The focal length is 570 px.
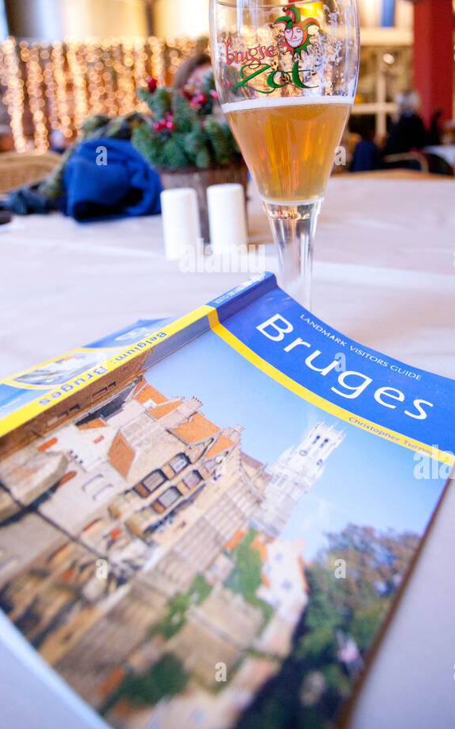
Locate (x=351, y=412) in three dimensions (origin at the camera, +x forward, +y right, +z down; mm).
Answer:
(259, 55, 20)

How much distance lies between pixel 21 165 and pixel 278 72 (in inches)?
80.2

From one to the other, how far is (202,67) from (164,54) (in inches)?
237

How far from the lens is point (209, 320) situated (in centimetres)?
29

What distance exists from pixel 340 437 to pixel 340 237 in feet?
1.95

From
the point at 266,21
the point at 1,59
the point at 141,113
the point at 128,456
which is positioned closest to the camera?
the point at 128,456

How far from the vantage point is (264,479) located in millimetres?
216

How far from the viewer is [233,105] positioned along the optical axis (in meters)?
0.36

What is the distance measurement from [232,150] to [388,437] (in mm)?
594

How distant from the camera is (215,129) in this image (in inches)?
28.2

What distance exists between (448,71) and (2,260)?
205 inches

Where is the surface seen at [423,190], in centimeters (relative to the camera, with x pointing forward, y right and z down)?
(119, 42, -37)

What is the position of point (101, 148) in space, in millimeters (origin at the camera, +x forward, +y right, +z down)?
(1024, -235, -403)

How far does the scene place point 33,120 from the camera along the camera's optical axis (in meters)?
6.31

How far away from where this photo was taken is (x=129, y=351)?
0.82 feet

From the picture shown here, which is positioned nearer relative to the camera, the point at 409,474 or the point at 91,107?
the point at 409,474

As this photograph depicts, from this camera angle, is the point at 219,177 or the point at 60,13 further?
the point at 60,13

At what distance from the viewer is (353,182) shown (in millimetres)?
1455

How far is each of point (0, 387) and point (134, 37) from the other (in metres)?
7.16

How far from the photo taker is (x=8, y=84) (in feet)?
19.6

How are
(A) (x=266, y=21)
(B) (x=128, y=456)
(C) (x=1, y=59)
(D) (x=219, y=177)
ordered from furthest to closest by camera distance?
(C) (x=1, y=59), (D) (x=219, y=177), (A) (x=266, y=21), (B) (x=128, y=456)

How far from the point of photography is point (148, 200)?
3.52 feet

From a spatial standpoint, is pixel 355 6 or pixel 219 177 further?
pixel 219 177
